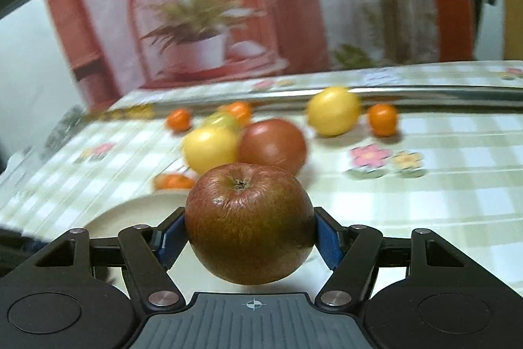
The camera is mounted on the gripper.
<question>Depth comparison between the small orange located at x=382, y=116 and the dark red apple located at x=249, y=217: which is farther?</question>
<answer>Of the two, the small orange located at x=382, y=116 and the dark red apple located at x=249, y=217, the farther is the small orange.</answer>
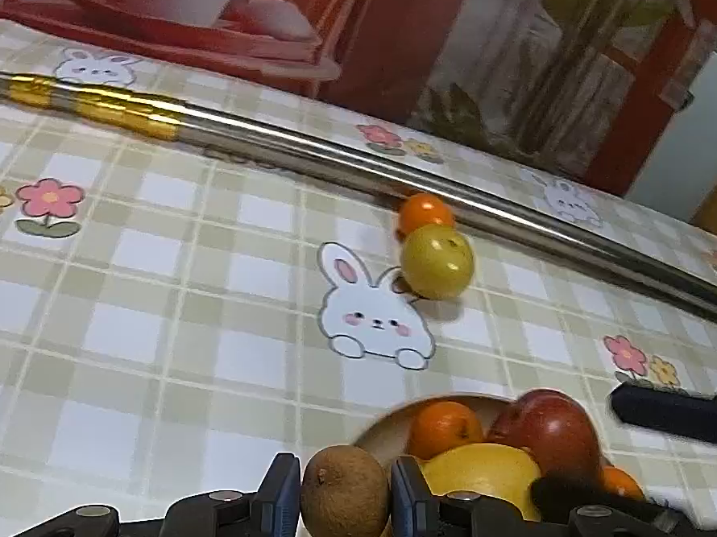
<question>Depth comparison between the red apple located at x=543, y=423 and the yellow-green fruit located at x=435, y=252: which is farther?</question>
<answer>Of the two, the red apple located at x=543, y=423 and the yellow-green fruit located at x=435, y=252, the farther is the yellow-green fruit.</answer>
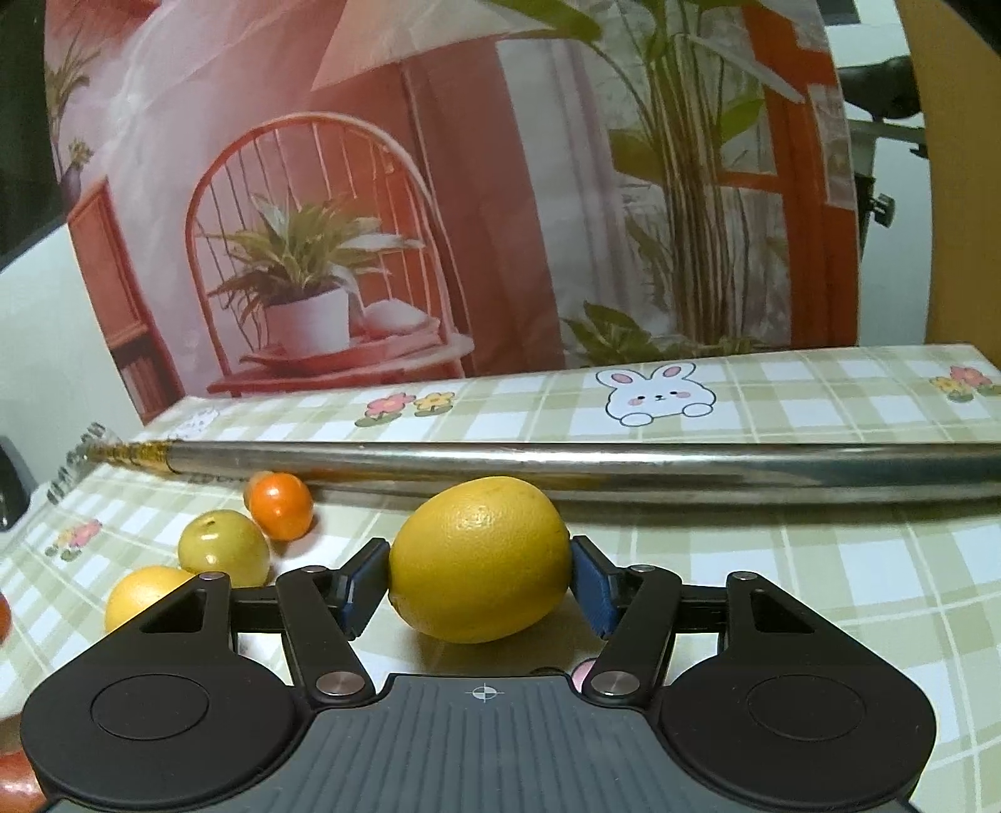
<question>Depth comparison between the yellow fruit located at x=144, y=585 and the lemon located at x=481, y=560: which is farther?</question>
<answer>Of the two, the yellow fruit located at x=144, y=585 and the lemon located at x=481, y=560, the farther is the yellow fruit.</answer>
